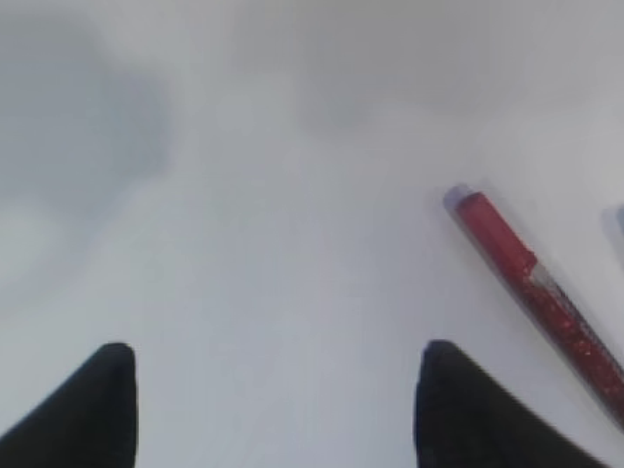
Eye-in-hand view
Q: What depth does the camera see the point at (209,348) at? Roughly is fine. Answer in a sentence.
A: The point at (209,348) has a depth from the camera of 9 inches.
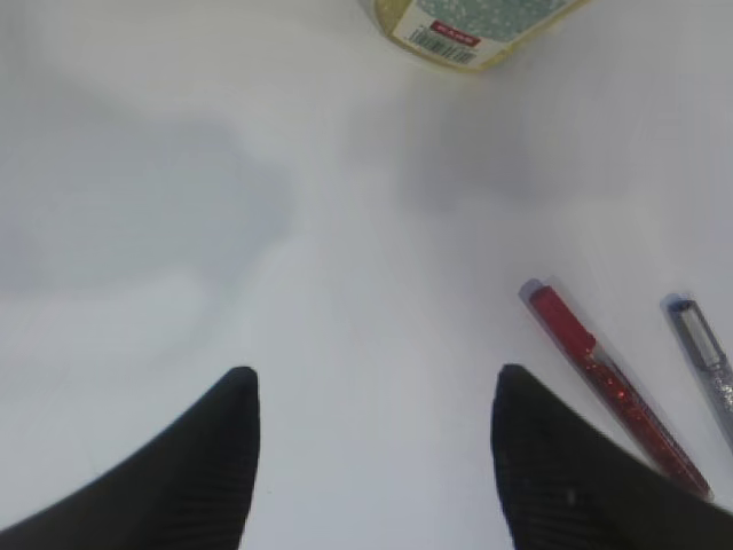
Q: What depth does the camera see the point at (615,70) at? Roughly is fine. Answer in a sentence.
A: The point at (615,70) has a depth from the camera of 10 inches.
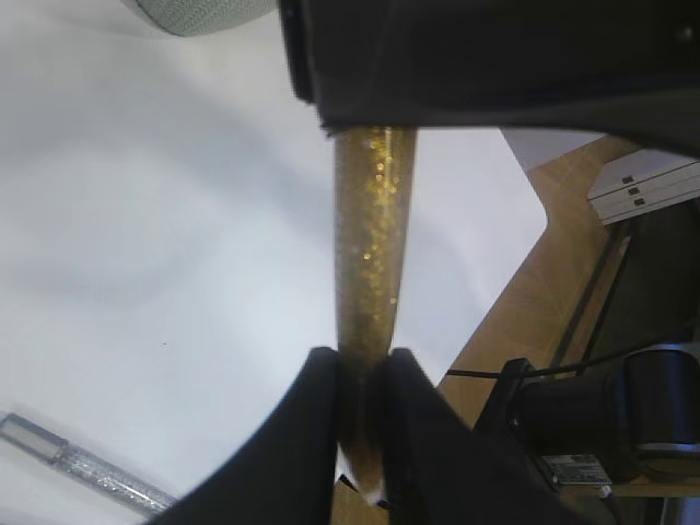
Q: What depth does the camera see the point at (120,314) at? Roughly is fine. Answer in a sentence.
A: The point at (120,314) has a depth from the camera of 13 inches.
